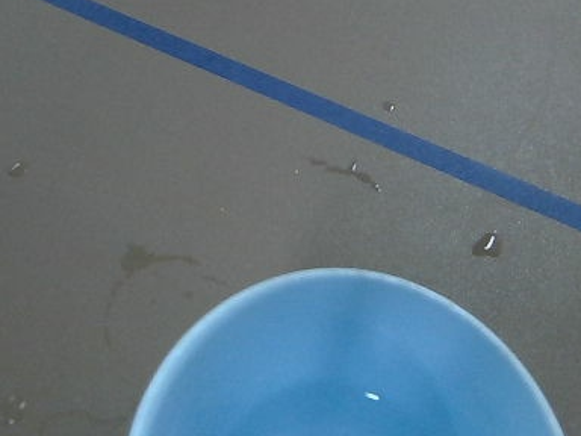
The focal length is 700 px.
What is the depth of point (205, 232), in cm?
23.7
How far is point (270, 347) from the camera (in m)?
0.155
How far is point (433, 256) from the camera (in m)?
0.232
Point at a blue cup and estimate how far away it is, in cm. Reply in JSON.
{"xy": [333, 388], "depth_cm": 17.2}
